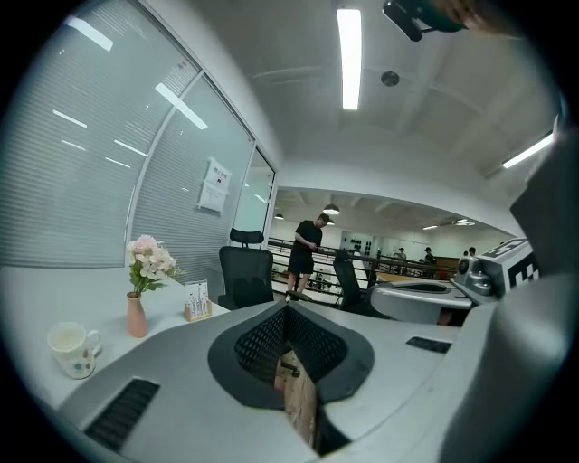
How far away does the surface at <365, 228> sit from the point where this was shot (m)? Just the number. 5.57
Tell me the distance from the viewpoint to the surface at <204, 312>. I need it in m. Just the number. 0.44
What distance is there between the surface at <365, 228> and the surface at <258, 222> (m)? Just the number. 5.09
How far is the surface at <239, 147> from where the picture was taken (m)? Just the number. 1.44
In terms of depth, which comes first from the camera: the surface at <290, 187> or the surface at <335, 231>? surface at <290, 187>
